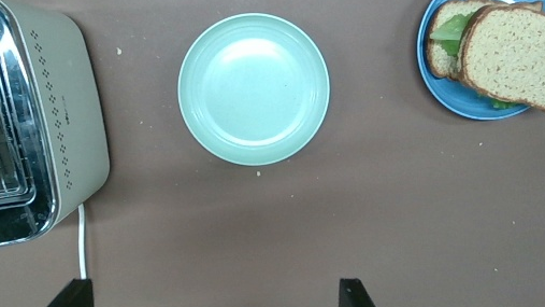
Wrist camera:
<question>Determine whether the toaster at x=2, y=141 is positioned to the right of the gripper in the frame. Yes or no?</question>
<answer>no</answer>
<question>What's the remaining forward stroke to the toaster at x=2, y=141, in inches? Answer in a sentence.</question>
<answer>Looking down the gripper's axis, the fingertips are behind the toaster at x=2, y=141 by 9.7 inches.</answer>
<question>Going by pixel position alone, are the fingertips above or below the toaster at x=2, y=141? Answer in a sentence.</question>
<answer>In the photo, the fingertips are below the toaster at x=2, y=141.</answer>
